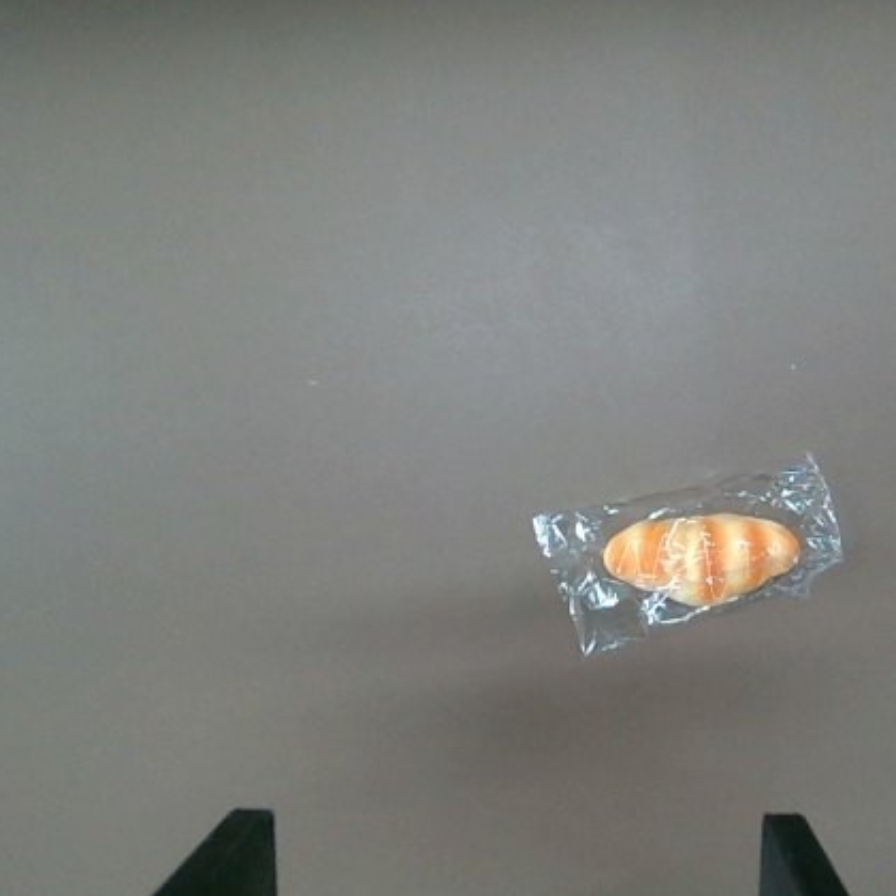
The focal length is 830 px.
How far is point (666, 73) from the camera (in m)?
0.538
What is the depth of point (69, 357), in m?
0.568
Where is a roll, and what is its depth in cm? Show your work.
Pixel: (700, 557)
Edges: (604, 562), (796, 562)
Size in the image = 796 - 604 = 192 px
Physical size ~ 13.2 cm
Distance = focal length * physical size / size in the image = 830 * 13.2 / 192 = 57.1 cm
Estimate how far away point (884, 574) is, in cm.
57.6
